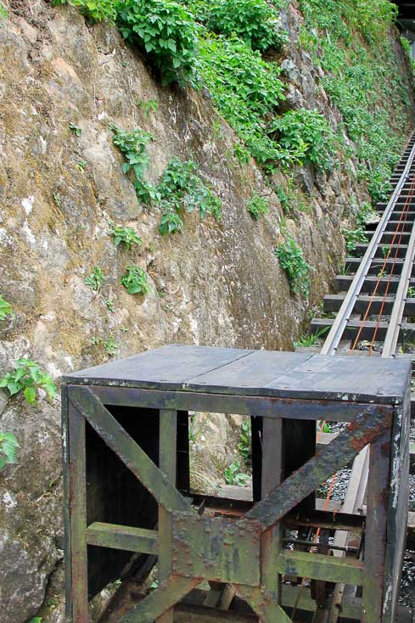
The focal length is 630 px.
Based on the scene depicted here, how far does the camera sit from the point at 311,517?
11.4ft

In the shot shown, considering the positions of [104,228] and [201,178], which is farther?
[201,178]

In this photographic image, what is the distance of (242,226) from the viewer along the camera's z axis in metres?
6.65

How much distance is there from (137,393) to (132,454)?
0.27 m

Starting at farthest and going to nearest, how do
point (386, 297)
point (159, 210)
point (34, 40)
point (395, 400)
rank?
point (386, 297), point (159, 210), point (34, 40), point (395, 400)

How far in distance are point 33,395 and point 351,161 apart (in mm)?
9792

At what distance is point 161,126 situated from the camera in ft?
18.2

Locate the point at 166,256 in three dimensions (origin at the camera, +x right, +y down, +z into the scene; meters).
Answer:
(-0.33, -0.45, 5.14)

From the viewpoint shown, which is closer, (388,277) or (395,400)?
(395,400)

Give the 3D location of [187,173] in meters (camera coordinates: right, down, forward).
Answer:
(-0.17, -1.22, 5.57)

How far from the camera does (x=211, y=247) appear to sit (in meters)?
5.87

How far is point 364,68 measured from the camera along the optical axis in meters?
16.2

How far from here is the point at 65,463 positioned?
2778 millimetres

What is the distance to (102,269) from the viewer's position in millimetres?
4354

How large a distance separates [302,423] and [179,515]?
1047mm

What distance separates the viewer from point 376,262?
9327 millimetres

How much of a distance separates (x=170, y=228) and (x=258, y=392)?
2899mm

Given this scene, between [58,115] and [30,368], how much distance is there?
6.09 ft

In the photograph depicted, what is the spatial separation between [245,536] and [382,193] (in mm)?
10924

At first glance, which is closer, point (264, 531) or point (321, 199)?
point (264, 531)

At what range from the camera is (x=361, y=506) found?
4.72 metres

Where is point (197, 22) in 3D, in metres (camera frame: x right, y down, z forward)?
(-0.14, -4.02, 8.72)

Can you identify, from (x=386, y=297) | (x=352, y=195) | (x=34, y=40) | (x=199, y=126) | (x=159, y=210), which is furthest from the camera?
(x=352, y=195)
